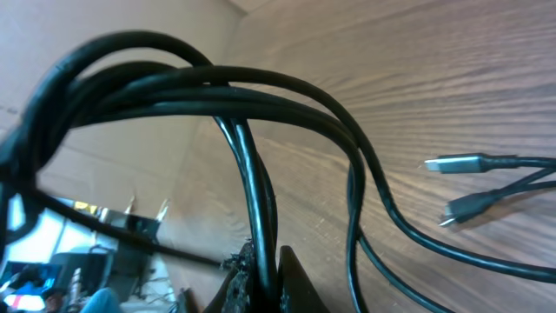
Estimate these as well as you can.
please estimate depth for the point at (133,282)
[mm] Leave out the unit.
3454
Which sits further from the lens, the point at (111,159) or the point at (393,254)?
point at (111,159)
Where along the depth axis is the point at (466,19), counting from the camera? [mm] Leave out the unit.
293
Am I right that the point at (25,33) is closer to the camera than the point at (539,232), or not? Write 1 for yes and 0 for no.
0
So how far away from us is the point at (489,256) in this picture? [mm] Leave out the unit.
214
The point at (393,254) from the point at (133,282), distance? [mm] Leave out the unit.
3974
